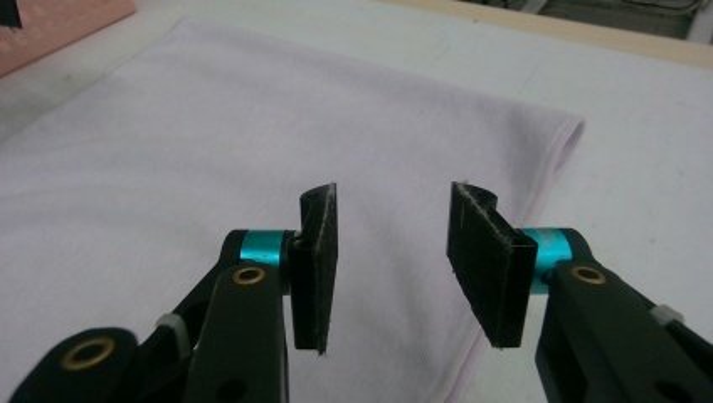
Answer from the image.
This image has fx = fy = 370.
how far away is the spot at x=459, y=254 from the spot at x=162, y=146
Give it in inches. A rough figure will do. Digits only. 9
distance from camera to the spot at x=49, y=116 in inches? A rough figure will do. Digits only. 12
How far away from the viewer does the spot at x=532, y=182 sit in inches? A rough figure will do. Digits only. 8
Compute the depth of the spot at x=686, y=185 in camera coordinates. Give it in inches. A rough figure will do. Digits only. 8
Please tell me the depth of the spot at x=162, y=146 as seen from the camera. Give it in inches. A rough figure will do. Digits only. 10
